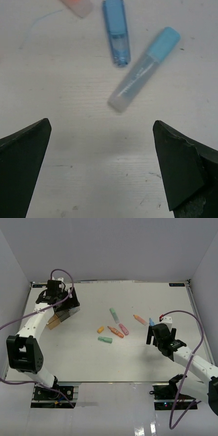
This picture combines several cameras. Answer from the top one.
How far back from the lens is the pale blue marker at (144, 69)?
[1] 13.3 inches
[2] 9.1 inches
2

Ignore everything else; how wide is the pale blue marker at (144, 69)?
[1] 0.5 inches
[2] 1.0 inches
2

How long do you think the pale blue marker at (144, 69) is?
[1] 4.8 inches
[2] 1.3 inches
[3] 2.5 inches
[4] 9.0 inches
1

